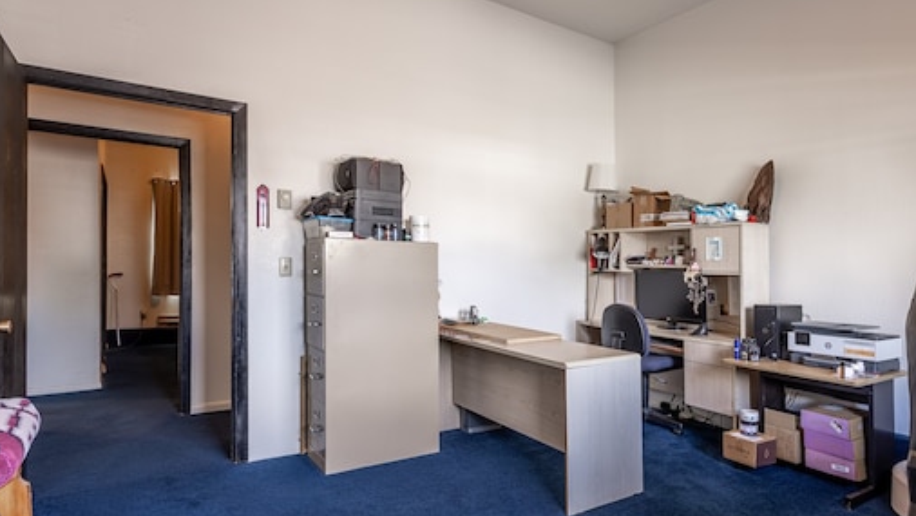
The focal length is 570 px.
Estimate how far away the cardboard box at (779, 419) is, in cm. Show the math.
Edge pixels: (763, 419), (799, 419)
Real span ≈ 21.7 cm
Span in the image = 799 - 763 = 36 px
Depth = focal length × real span / span in the image = 570 × 21.7 / 36 = 343.6 cm
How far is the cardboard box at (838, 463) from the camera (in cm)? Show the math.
Edge pixels: (803, 459), (866, 473)
Real span ≈ 35.1 cm
Span in the image = √((866 - 803)² + (473 - 459)²) = 65 px
Depth = focal length × real span / span in the image = 570 × 35.1 / 65 = 307.8 cm
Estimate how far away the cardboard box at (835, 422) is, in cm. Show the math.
Edge pixels: (799, 414), (863, 427)
Real span ≈ 35.8 cm
Span in the image = √((863 - 799)² + (427 - 414)²) = 65 px
Depth = focal length × real span / span in the image = 570 × 35.8 / 65 = 313.9 cm
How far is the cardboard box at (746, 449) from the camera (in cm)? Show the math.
Edge pixels: (721, 447), (776, 453)
Real span ≈ 32.9 cm
Span in the image = √((776 - 721)² + (453 - 447)²) = 55 px
Depth = focal length × real span / span in the image = 570 × 32.9 / 55 = 341.0 cm
